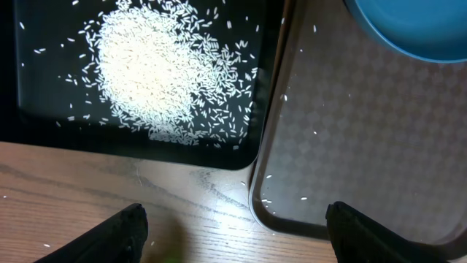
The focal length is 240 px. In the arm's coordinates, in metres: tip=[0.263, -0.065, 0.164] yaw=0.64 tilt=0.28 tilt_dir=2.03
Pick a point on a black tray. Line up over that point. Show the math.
Black tray: at (42, 94)
Where the gripper would land: (226, 134)
Error right in the image ≈ -0.196 m
Error up in the image ≈ 0.044 m
Image right, in the arm's axes = (cos(yaw), sin(yaw)) = (cos(0.64), sin(0.64)) = (0.802, 0.597)
Image up, in the arm's axes = (-sin(yaw), cos(yaw)) = (-0.597, 0.802)
Move = error right × image right + error up × image up = -0.196 × (0.802, 0.597) + 0.044 × (-0.597, 0.802) = (-0.183, -0.082) m
New position = tip + move = (0.263, -0.065) + (-0.183, -0.082) = (0.080, -0.147) m
Length of the move = √((-0.183)² + (-0.082)²) = 0.201 m
Lined up before moving (within 0.02 m)? 0.201 ≥ 0.02, so no
